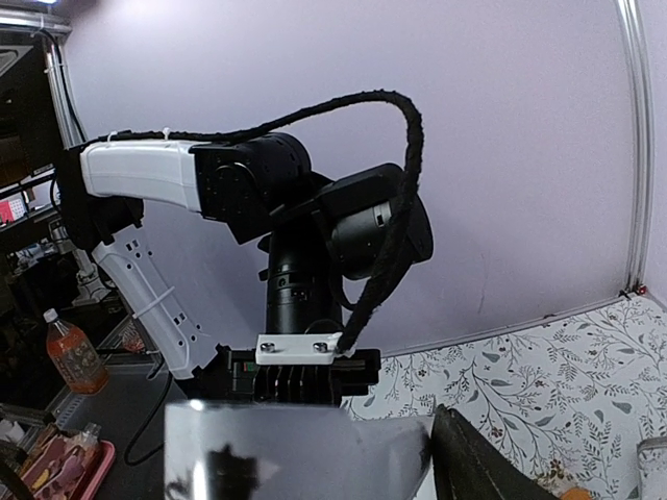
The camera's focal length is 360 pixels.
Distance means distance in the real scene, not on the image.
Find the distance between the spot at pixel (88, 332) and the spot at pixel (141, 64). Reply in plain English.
About 100.9 centimeters.
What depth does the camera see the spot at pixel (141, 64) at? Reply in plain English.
The depth is 48.3 centimeters.
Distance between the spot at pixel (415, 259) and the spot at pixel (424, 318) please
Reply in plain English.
Approximately 43.7 centimeters.
